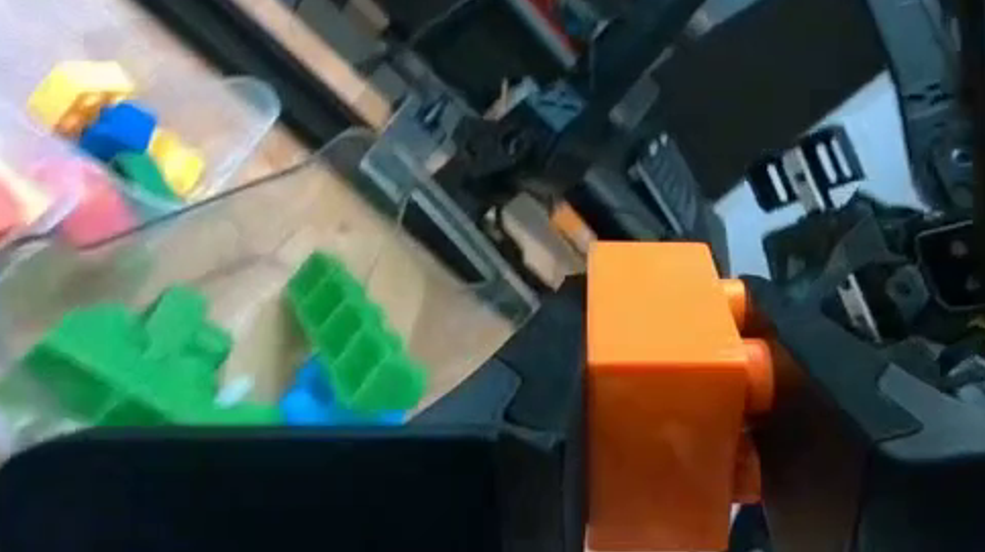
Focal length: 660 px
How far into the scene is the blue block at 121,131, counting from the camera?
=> about 13.4 inches
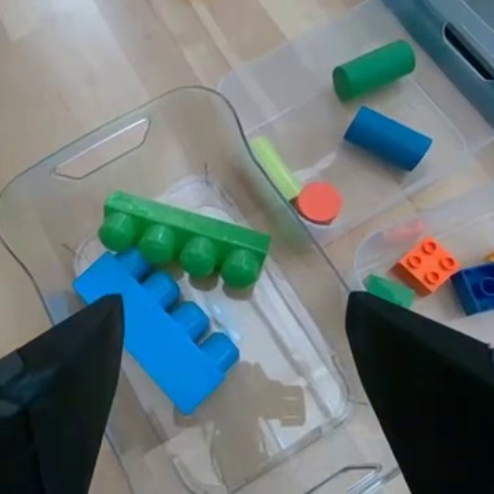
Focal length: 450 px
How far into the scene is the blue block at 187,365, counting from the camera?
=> about 12.2 inches
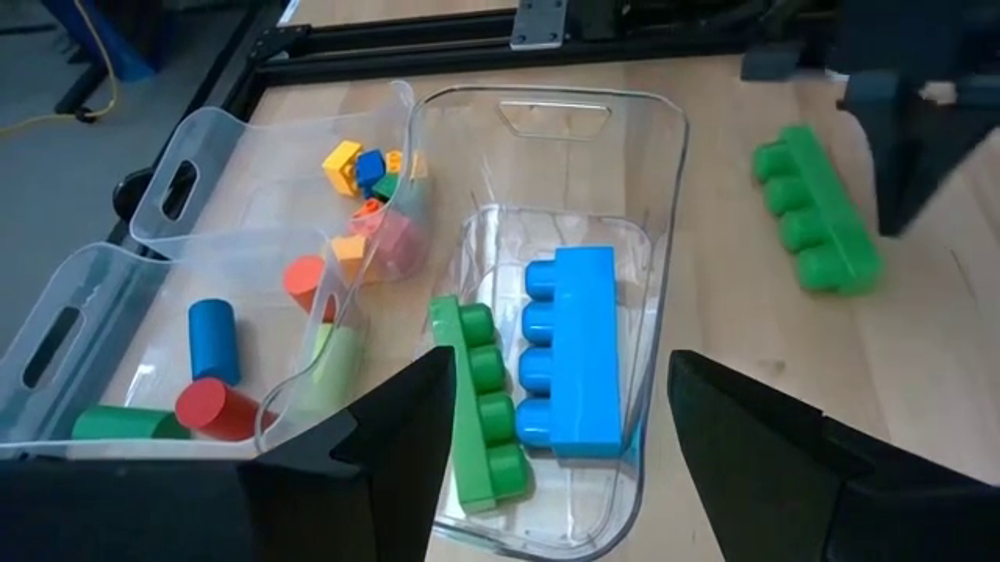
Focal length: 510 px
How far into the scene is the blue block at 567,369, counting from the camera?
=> about 11.4 inches
